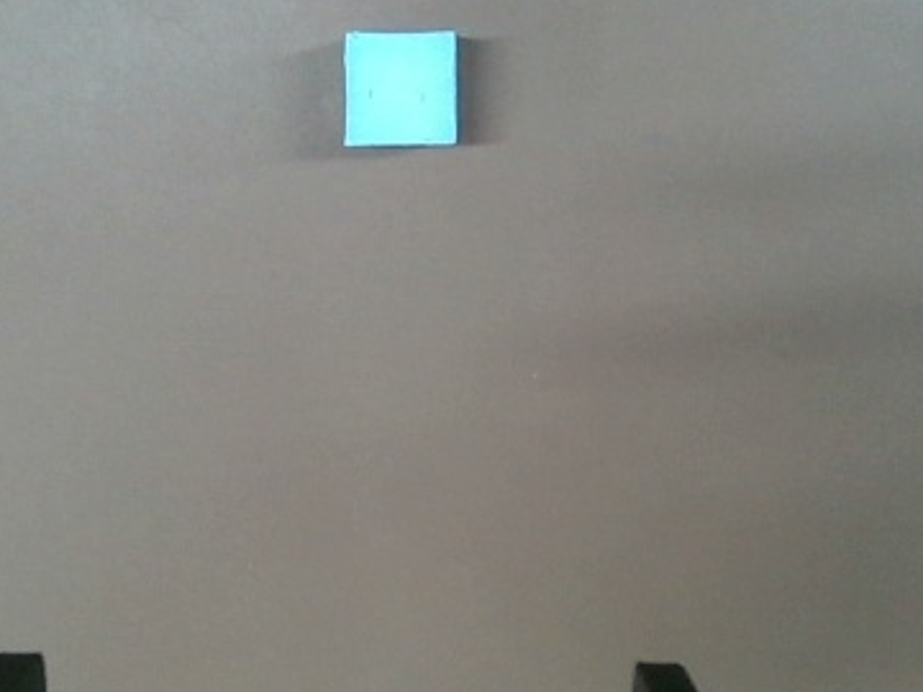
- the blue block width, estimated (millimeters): 59
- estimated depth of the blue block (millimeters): 531
